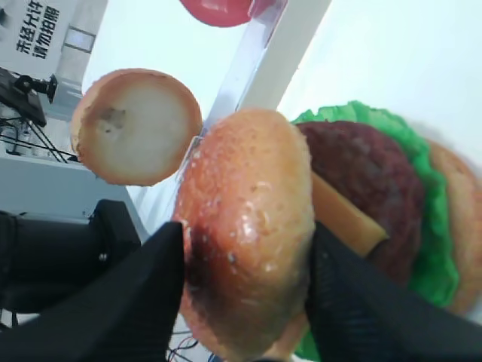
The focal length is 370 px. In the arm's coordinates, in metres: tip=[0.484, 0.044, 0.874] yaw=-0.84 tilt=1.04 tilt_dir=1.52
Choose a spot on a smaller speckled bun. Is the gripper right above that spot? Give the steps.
Smaller speckled bun: pixel (136, 122)
Where the gripper would land: (241, 244)
Error right in the picture ≈ -0.147 m
Error up in the picture ≈ 0.097 m
Picture right, in the arm's axes = (cos(yaw), sin(yaw)) = (cos(-0.84), sin(-0.84)) = (0.667, -0.745)
Picture up, in the arm's axes = (-sin(yaw), cos(yaw)) = (0.745, 0.667)
Move = error right × picture right + error up × picture up = -0.147 × (0.667, -0.745) + 0.097 × (0.745, 0.667) = (-0.026, 0.174) m
New position = tip + move = (0.484, 0.044) + (-0.026, 0.174) = (0.458, 0.218) m
Length of the move = √((-0.026)² + 0.174²) = 0.176 m
Lined up (within 0.02 m)? 0.176 ≥ 0.02, so no
